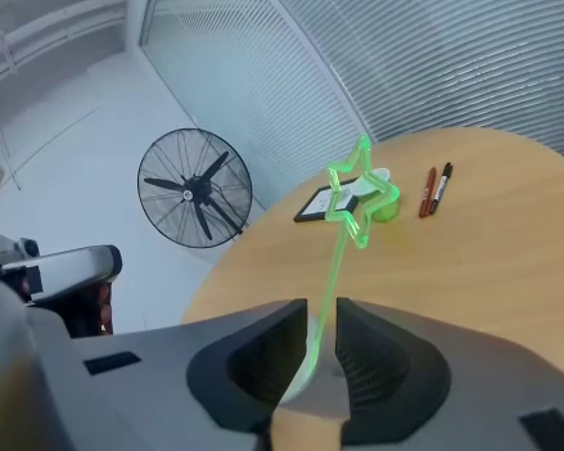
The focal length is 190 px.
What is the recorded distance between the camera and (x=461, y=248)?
17.7 centimetres

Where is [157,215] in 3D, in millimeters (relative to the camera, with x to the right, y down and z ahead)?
(-842, -53, 1248)

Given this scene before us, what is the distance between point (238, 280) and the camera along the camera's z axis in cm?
53.4

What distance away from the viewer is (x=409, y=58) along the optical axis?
41.2 cm

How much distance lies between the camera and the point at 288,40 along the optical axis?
0.594m

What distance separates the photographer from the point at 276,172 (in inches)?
49.08

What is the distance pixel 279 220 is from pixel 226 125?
88.7 cm

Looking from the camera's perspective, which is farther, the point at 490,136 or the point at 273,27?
the point at 273,27

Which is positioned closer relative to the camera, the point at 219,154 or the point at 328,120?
the point at 328,120

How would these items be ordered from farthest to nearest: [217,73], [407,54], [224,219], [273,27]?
[224,219] → [217,73] → [273,27] → [407,54]

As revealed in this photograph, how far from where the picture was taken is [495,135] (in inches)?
8.92

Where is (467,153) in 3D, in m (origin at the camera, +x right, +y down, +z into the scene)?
(0.368, -0.139, 0.265)

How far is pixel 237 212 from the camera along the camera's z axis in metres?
1.344

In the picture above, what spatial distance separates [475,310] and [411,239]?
137mm

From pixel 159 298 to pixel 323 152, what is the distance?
1561mm

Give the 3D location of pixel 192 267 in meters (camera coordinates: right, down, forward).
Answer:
(-0.709, 0.337, 1.515)

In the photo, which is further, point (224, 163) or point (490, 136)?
point (224, 163)

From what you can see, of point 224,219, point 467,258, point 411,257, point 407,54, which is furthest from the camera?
point 224,219

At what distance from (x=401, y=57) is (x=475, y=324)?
0.756 m

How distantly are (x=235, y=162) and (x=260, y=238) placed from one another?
659 mm

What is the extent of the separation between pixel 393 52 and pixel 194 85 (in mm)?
1213

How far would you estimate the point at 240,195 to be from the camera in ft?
4.186

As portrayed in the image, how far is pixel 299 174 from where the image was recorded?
1132 mm
